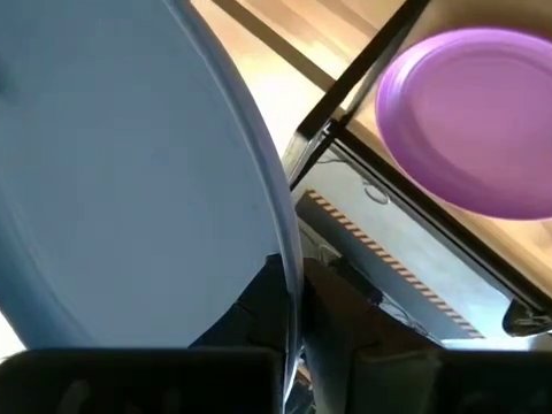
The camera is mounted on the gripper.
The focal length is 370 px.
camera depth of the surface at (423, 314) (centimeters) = 275.9
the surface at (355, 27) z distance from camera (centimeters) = 35.9
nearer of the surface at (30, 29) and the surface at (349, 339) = surface at (349, 339)
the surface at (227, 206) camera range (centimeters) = 11.7
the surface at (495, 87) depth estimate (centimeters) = 30.9
